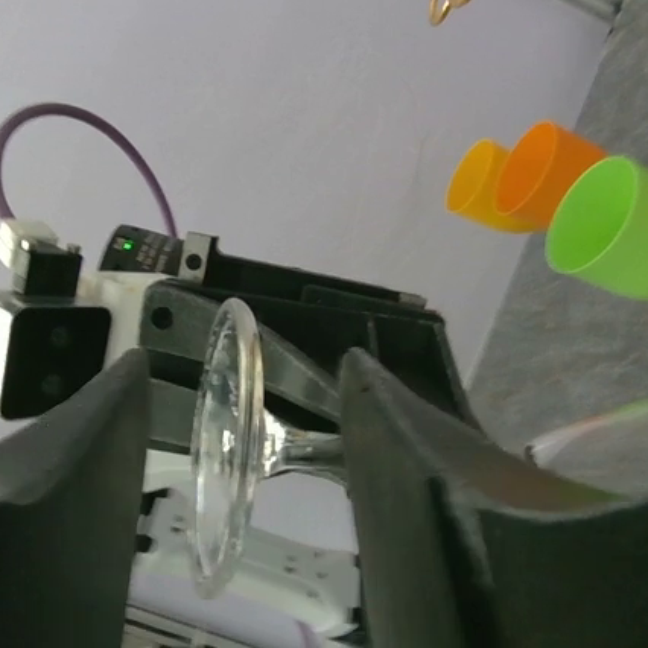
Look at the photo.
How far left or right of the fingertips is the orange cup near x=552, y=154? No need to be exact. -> Something like 235 mm right.
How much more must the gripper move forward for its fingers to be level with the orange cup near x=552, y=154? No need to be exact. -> That'd be 319 mm.
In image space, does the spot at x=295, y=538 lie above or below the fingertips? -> In the photo, the spot at x=295, y=538 is below the fingertips.
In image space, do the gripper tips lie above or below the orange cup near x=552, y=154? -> In the picture, the gripper tips are below the orange cup near x=552, y=154.
